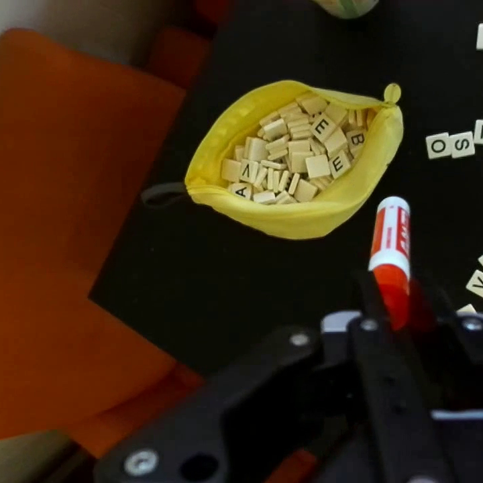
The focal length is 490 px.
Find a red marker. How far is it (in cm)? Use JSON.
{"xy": [392, 235], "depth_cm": 18.9}
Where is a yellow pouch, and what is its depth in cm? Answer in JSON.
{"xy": [299, 220], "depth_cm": 40.8}
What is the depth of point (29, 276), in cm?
64.2
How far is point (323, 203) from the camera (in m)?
0.399
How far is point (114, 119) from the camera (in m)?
0.626
